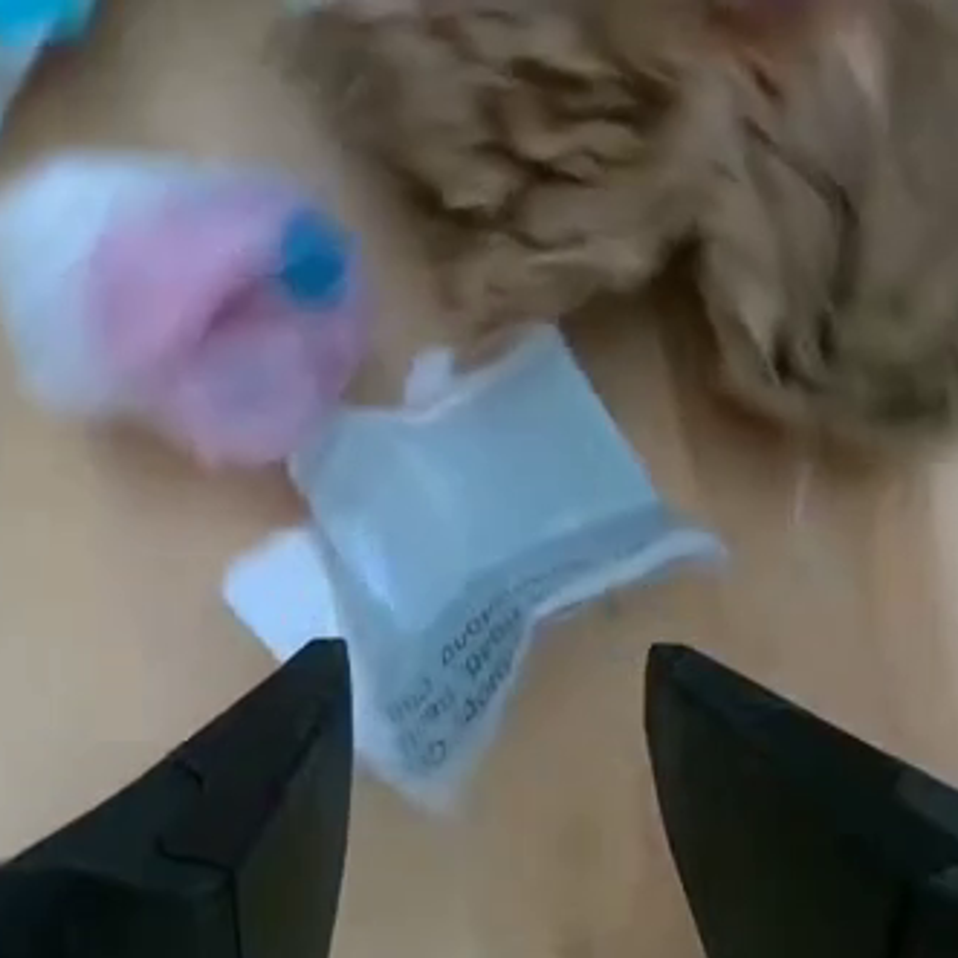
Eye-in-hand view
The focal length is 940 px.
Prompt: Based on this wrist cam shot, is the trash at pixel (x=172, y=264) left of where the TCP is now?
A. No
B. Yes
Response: B. Yes

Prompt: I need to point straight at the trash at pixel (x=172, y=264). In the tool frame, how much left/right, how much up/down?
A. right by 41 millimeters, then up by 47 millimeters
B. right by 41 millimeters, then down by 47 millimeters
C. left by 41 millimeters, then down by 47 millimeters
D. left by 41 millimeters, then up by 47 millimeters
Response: D. left by 41 millimeters, then up by 47 millimeters

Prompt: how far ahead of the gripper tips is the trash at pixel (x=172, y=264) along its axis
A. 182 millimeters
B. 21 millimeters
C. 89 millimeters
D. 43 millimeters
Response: B. 21 millimeters

